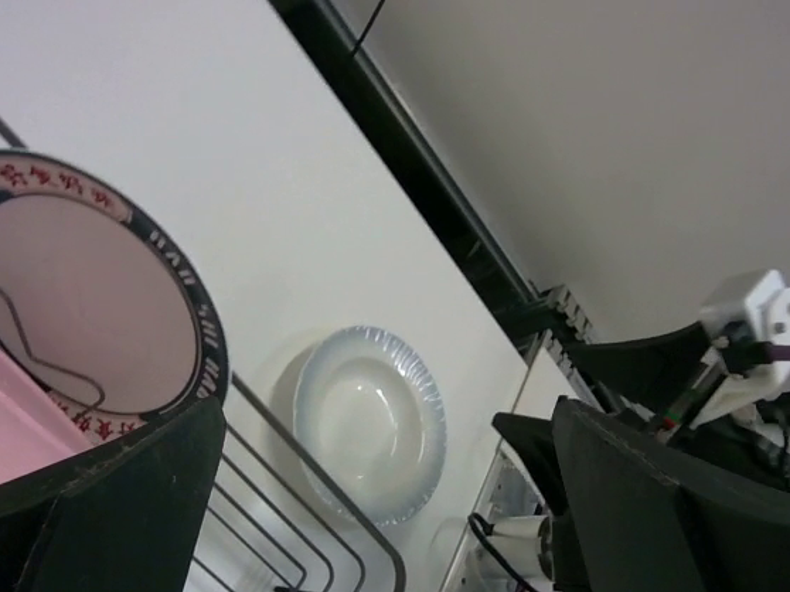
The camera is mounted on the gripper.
Q: Is the patterned plate near (72, 291) found on the right side of the jaws from the camera's view? Return a boolean.
A: False
Q: the depth at the patterned plate near (72, 291) in inches?
A: 11.4
